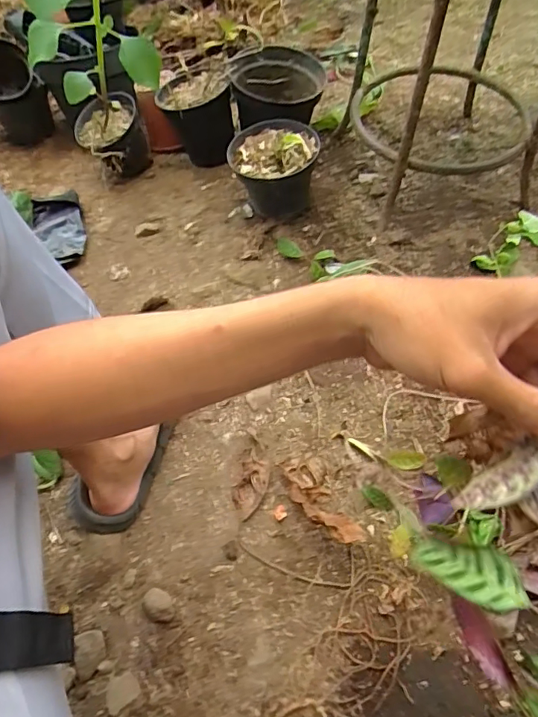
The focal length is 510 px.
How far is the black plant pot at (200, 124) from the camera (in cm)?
95.4
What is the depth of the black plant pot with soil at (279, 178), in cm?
86.2
